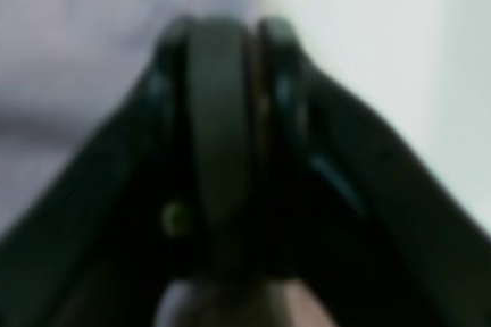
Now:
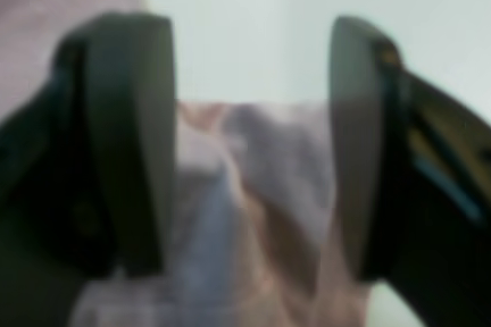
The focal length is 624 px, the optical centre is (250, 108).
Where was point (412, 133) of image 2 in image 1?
on the gripper
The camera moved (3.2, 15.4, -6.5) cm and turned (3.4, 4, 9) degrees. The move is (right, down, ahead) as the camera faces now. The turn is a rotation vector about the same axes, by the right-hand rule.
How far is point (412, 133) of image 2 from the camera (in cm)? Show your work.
Same point in image 1: it moves with the camera, so can't triangulate
Estimated depth ≈ 8.6 cm
